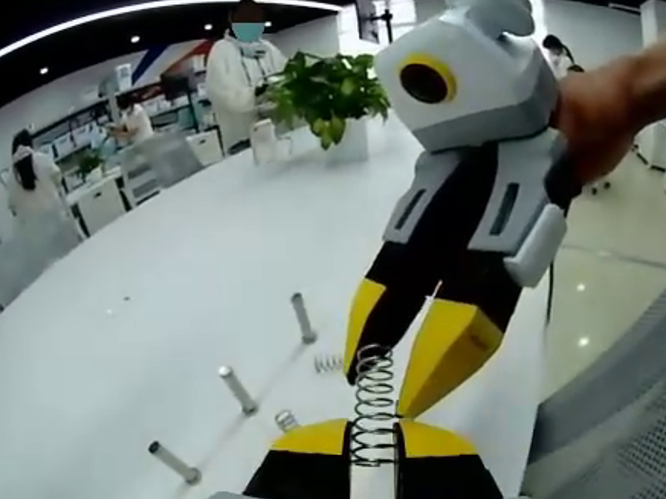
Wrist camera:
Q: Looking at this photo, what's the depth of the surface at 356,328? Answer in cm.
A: 14.0 cm from the camera.
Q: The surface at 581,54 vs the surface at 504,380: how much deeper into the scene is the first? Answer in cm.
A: Looks like 283.2 cm.
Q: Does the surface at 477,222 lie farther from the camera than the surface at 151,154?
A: nope
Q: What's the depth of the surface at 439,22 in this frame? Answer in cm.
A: That's 10.4 cm.
